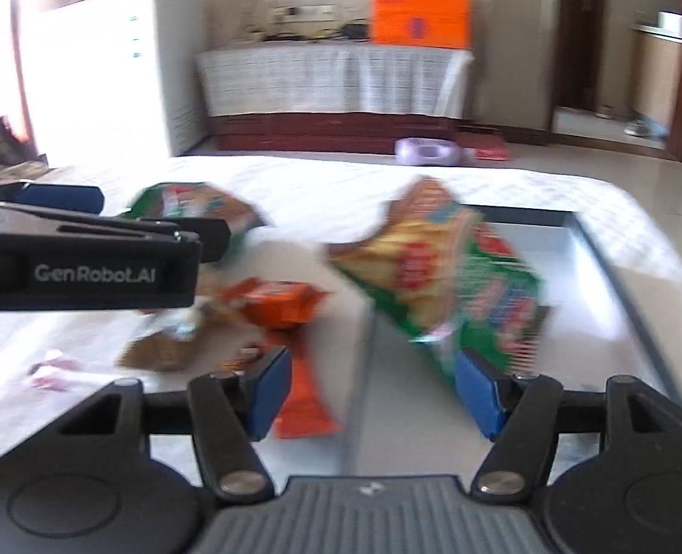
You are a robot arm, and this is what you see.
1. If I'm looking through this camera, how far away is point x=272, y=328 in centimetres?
It's about 28.8 cm away.
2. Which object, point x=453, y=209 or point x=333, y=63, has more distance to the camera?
Probably point x=333, y=63.
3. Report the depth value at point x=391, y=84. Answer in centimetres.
178.5 cm.
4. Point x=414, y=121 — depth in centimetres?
187.6 cm, roughly.
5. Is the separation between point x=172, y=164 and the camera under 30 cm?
No
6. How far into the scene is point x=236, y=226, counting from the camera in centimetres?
The depth is 36.6 cm.
